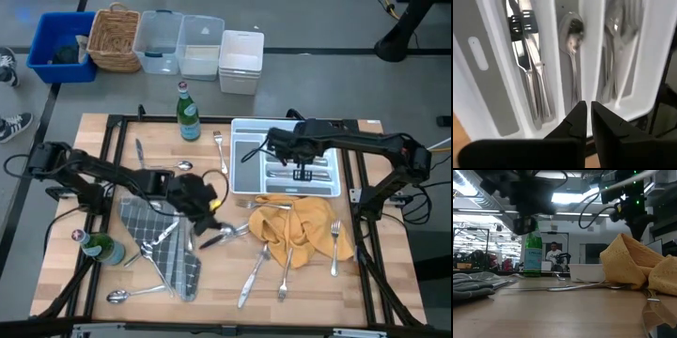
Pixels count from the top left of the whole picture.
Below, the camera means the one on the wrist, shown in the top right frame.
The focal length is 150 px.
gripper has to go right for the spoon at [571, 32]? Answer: no
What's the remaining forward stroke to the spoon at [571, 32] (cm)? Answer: 12cm
